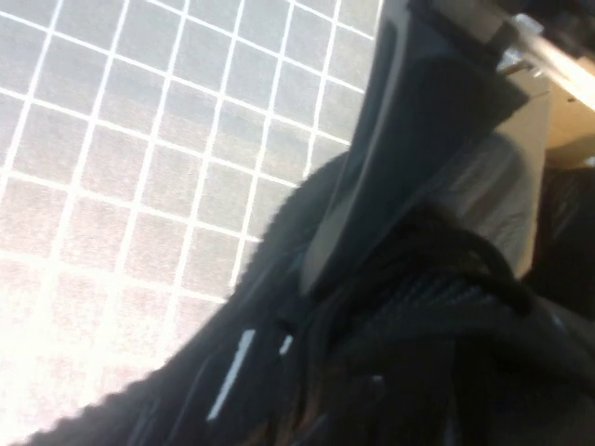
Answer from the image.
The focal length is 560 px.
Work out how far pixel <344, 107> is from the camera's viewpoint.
I'd estimate 450 mm.
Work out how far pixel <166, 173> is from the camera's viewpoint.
I'd estimate 379 mm.
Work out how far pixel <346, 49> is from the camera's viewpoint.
I'd estimate 459 mm.
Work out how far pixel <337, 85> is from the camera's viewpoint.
I'd estimate 450 mm.
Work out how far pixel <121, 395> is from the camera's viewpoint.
I'd estimate 348 mm.
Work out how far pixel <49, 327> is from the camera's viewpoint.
I'd estimate 336 mm.
